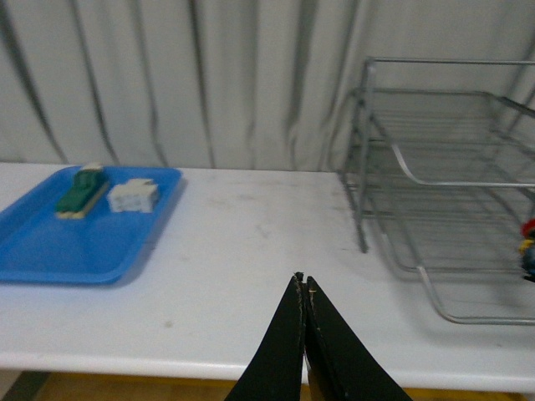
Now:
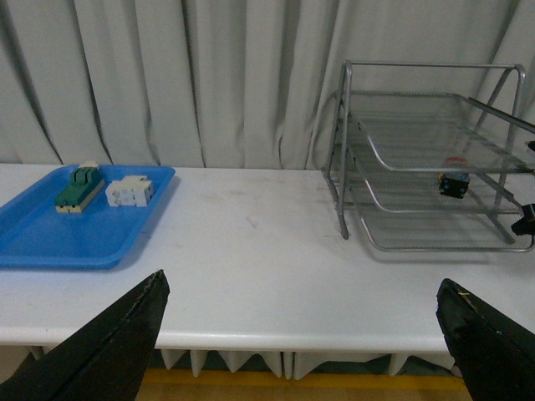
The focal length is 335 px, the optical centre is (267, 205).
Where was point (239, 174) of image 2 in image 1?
[249, 176]
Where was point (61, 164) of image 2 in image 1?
[65, 164]
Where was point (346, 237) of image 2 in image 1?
[365, 251]
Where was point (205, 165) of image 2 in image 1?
[213, 166]
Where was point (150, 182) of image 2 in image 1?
[155, 186]
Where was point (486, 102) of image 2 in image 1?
[521, 102]
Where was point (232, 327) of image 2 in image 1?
[241, 356]
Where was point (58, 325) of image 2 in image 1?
[54, 350]
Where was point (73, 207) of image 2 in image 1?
[75, 213]
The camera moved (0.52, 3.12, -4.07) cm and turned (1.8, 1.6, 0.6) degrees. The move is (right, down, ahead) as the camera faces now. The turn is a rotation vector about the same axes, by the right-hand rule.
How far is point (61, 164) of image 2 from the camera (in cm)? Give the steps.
In image 1: (65, 164)
Lens distortion: small
With the camera's turn undone = (65, 164) rotated by (-1.8, -1.6, -0.6) degrees = (52, 176)
Parallax in y = 176 - 164 = 12 px
Pixels from centre = 176 - 205 = -29 px
Depth = (focal length · move down - pixels from centre · move ahead) / parallax = (335 · 3.12 - (-29) · (-4.07)) / 12 = (1045.2 - 118.03) / 12 = 927.17 / 12 = 77.3 cm
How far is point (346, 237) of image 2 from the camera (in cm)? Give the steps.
In image 1: (365, 251)
Lens distortion: small
With the camera's turn undone = (365, 251) rotated by (-1.8, -1.6, -0.6) degrees = (356, 260)
Parallax in y = 260 - 237 = 23 px
Pixels from centre = 260 - 205 = 55 px
Depth = (focal length · move down - pixels from centre · move ahead) / parallax = (335 · 3.12 - 55 · (-4.07)) / 23 = (1045.2 - (-223.85)) / 23 = 1269.05 / 23 = 55.2 cm
